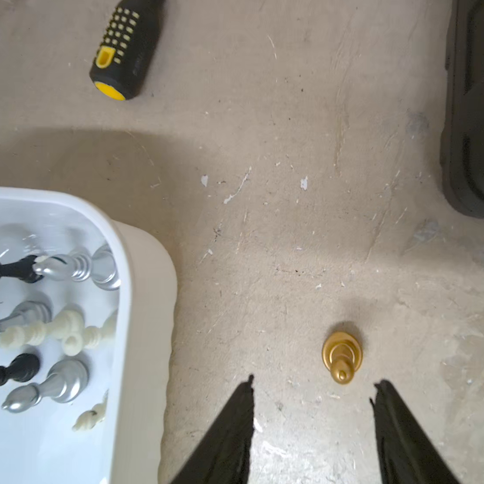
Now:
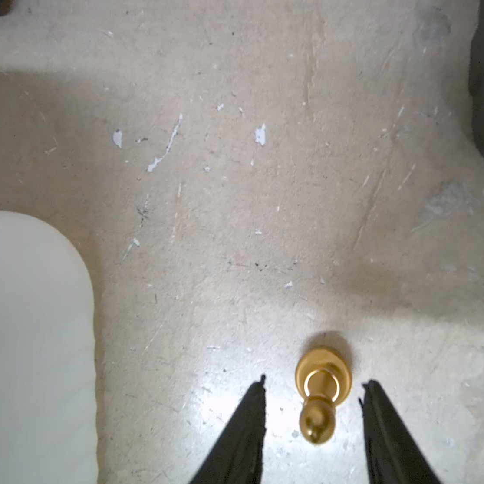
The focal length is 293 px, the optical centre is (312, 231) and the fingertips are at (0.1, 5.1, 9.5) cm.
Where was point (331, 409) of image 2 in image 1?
[352, 365]
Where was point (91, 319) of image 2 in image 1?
[173, 308]
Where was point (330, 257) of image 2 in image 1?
[348, 268]
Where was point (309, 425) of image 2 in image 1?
[337, 370]
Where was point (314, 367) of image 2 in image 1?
[336, 343]
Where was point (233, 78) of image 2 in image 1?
[287, 146]
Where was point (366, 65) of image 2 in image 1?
[375, 143]
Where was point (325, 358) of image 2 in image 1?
[344, 337]
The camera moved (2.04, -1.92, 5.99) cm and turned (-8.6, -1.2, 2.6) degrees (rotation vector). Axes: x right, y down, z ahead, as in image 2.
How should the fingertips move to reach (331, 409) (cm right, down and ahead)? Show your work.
Same point in image 1: (352, 365)
Lens distortion: small
With the camera's turn undone = (352, 365) rotated by (8.6, 1.2, -2.6) degrees = (361, 313)
Parallax in y = 313 - 409 = -96 px
Pixels from centre = 313 - 231 = 82 px
Depth = (focal length * move down - pixels from centre * move ahead) / parallax = (293 * (-1.92) - 82 * 5.99) / (-96) = (-562.56 - 491.18) / (-96) = -1053.74 / (-96) = 11.0 cm
Right of the camera ≈ 0.7 cm
Down from the camera ≈ 6.3 cm
Offset = (right, down, depth) - fingertips = (0.7, 6.3, 11.0) - (0.1, 5.1, 9.5) = (0.6, 1.2, 1.5) cm
Would the fingertips close on that exact spot? maybe
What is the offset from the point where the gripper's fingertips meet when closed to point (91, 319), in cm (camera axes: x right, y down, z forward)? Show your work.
Same point in image 1: (173, 308)
Lens distortion: small
With the camera's turn undone = (173, 308) rotated by (8.6, 1.2, -2.6) degrees = (187, 268)
Parallax in x = 187 - 91 = 96 px
Pixels from centre = 187 - 312 = -125 px
Depth = (focal length * move right - pixels from centre * move ahead) / parallax = (293 * 2.04 - (-125) * 5.99) / 96 = (597.72 - (-748.75)) / 96 = 1346.47 / 96 = 14.0 cm
Right of the camera ≈ -10.6 cm
Down from the camera ≈ 4.0 cm
Offset = (right, down, depth) - fingertips = (-10.6, 4.0, 14.0) - (0.1, 5.1, 9.5) = (-10.7, -1.1, 4.5) cm
Would the fingertips close on that exact spot? no
